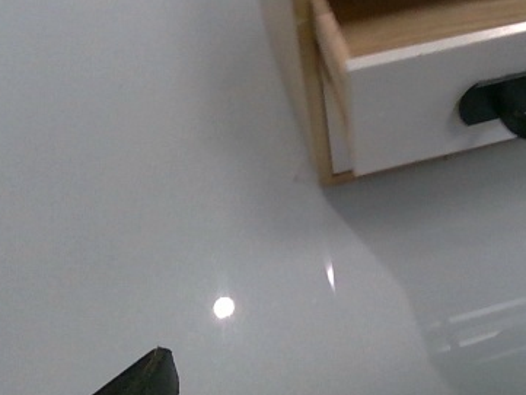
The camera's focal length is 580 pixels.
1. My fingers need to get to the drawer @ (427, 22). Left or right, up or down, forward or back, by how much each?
4.4 cm to the right, then 0.7 cm up, then 33.6 cm forward
